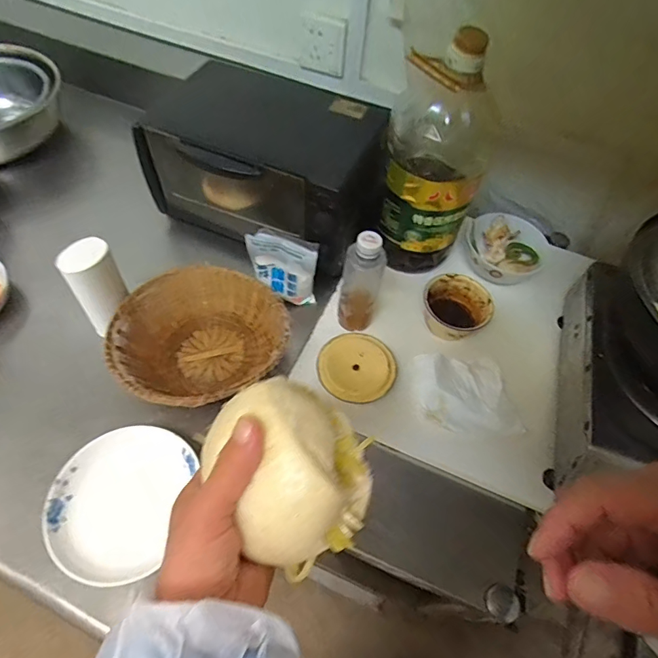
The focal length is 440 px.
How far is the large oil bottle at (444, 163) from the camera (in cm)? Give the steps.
Opposite edges: (468, 24), (404, 272)
Actual size ≈ 38.4 cm
Size in pixels = √((468 - 404)² + (272 - 24)²) = 256 px
Distance = focal length · actual size / size in pixels = 440 · 38.4 / 256 = 66.0 cm
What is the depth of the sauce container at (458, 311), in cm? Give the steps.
Opposite edges: (424, 307), (494, 307)
Actual size ≈ 11.5 cm
Size in pixels = 494 - 424 = 70 px
Distance = focal length · actual size / size in pixels = 440 · 11.5 / 70 = 72.3 cm
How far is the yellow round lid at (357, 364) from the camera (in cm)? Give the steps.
Opposite edges: (316, 368), (397, 368)
Actual size ≈ 12.1 cm
Size in pixels = 397 - 316 = 81 px
Distance = focal length · actual size / size in pixels = 440 · 12.1 / 81 = 65.7 cm
